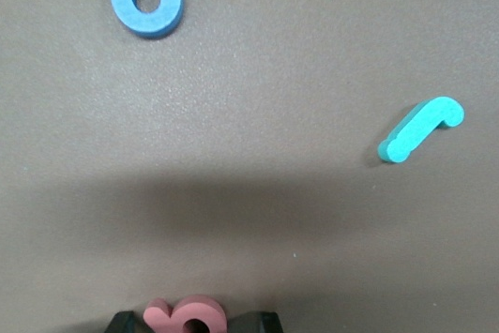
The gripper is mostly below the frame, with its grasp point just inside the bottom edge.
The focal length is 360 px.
**From where this photo was taken, how far away is the salmon-red letter at pixel (188, 326) (inches)? Round it. Reply in plain English.**
The salmon-red letter at pixel (188, 326) is at a depth of 6 in.

